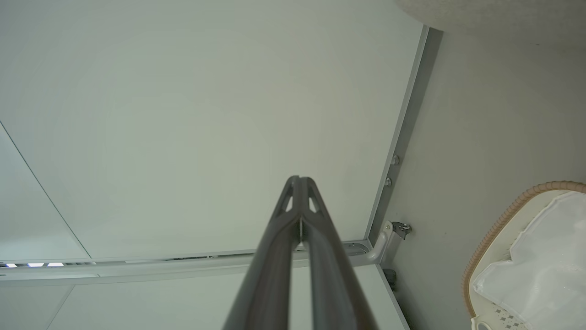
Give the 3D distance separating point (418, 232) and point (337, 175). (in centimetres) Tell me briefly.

Around 33.3cm, point to point.

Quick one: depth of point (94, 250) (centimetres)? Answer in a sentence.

Its depth is about 83.1cm.

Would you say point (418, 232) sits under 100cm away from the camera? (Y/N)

Y

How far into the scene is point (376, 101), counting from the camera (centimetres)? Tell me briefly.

Approximately 69.0cm.

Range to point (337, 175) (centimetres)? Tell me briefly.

About 82.4cm from the camera.

